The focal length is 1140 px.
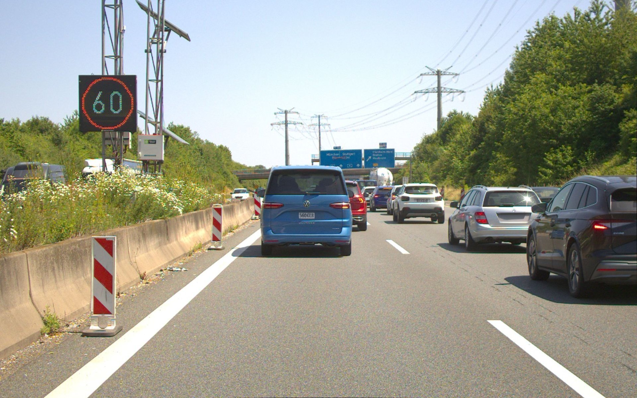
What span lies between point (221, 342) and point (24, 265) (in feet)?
6.64

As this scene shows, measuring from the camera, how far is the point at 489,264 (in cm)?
2071

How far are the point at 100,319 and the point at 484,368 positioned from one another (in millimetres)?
4054

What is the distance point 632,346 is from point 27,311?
5.66 metres

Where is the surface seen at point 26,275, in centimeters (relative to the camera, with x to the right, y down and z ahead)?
(-277, 76, 1085)

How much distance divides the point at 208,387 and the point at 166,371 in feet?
2.50

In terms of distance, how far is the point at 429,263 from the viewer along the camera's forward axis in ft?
68.3

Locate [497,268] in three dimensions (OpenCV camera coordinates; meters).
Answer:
(3.17, 1.28, 19.86)

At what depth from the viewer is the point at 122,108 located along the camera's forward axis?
22.3 meters

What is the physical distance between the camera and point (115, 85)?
2222 cm

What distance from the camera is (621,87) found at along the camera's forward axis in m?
74.9

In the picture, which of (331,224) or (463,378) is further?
(331,224)

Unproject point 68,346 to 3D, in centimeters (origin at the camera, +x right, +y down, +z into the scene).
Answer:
(-227, 138, 1043)

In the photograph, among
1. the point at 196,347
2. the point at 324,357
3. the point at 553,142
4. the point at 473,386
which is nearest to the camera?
the point at 473,386

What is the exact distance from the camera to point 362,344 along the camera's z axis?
10.7 m

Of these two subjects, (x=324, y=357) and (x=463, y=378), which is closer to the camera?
(x=463, y=378)

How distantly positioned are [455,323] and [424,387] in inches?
151

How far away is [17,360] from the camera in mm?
9630

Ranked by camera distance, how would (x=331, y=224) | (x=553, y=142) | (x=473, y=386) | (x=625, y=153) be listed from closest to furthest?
1. (x=473, y=386)
2. (x=331, y=224)
3. (x=625, y=153)
4. (x=553, y=142)

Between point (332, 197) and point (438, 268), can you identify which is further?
point (332, 197)

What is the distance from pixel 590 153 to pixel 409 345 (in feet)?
223

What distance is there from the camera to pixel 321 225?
2286 centimetres

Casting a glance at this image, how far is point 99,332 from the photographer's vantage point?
11128mm
